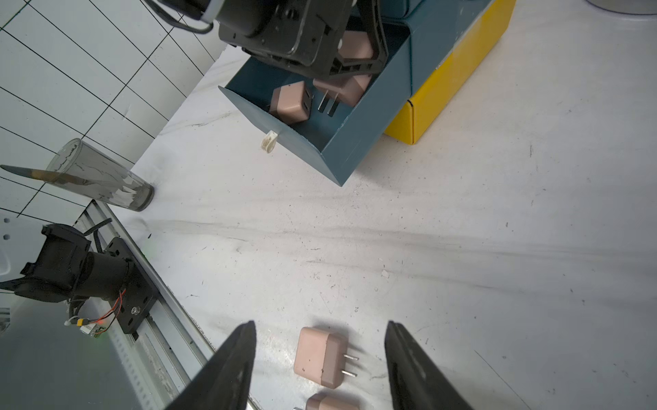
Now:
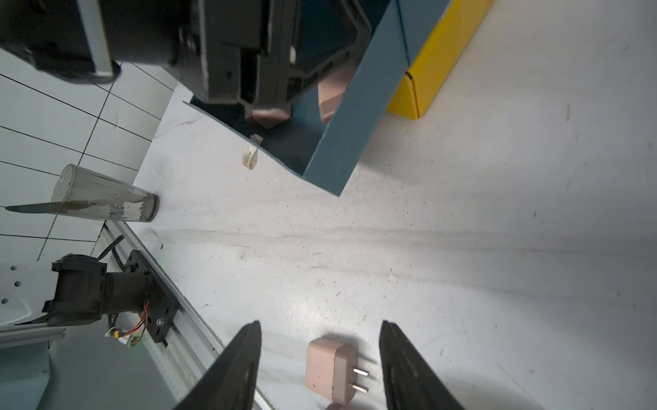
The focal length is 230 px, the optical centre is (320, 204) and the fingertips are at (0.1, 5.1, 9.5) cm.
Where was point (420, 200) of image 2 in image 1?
[413, 208]
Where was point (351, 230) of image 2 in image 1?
[349, 230]
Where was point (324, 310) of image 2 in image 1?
[317, 302]
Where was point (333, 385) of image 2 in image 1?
[323, 368]
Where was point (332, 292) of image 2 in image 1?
[327, 285]
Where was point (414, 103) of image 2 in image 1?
[411, 129]
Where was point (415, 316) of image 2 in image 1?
[404, 308]
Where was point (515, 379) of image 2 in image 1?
[490, 364]
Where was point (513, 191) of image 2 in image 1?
[490, 206]
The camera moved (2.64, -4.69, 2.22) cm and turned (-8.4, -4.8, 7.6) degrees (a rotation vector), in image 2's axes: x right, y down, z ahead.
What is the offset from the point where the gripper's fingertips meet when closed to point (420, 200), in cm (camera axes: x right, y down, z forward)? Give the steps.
In image 1: (413, 208)
Lens distortion: small
With the camera's turn undone = (413, 208) rotated by (8.4, 4.8, -7.6) degrees = (435, 159)
Parallax in y = 159 - 200 = -41 px
Pixels from centre = 159 - 204 = -45 px
Depth = (focal length * move down - pixels from centre * move ahead) / parallax = (230 * (-4.69) - (-45) * 2.22) / (-41) = (-1078.7 - (-99.9)) / (-41) = -978.8 / (-41) = 23.9 cm
Right of the camera = (x - centre x) * depth / focal length = (420 - 320) * 23.9 / 230 = 10.4 cm
Down from the camera = (y - centre y) * depth / focal length = (200 - 204) * 23.9 / 230 = -0.4 cm
From the fingertips = (right, down, depth) - fingertips = (10.4, -0.4, 23.9) - (0.1, 5.1, 9.5) = (10.3, -5.5, 14.4) cm
Between the fingers? no
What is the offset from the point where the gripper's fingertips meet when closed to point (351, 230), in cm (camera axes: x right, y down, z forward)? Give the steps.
In image 1: (349, 230)
Lens distortion: small
With the camera's turn undone = (349, 230) rotated by (8.4, 4.8, -7.6) degrees = (370, 191)
Parallax in y = 191 - 230 = -39 px
Pixels from centre = 191 - 204 = -13 px
Depth = (focal length * move down - pixels from centre * move ahead) / parallax = (230 * (-4.69) - (-13) * 2.22) / (-39) = (-1078.7 - (-28.86)) / (-39) = -1049.84 / (-39) = 26.9 cm
Right of the camera ≈ 3.7 cm
Down from the camera ≈ 2.8 cm
From the fingertips = (right, down, depth) - fingertips = (3.7, 2.8, 26.9) - (0.1, 5.1, 9.5) = (3.6, -2.3, 17.4) cm
Between the fingers? no
